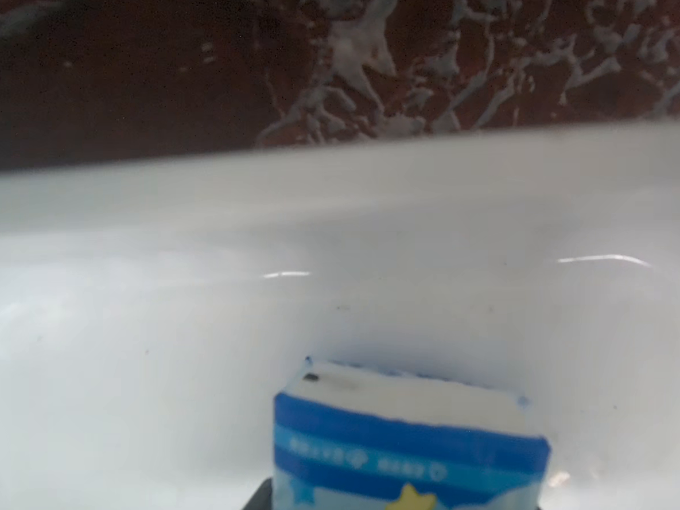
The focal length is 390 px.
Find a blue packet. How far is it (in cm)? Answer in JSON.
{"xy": [410, 462], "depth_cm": 6.6}
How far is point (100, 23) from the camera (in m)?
0.100
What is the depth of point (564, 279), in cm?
10.0
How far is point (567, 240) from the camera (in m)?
0.100
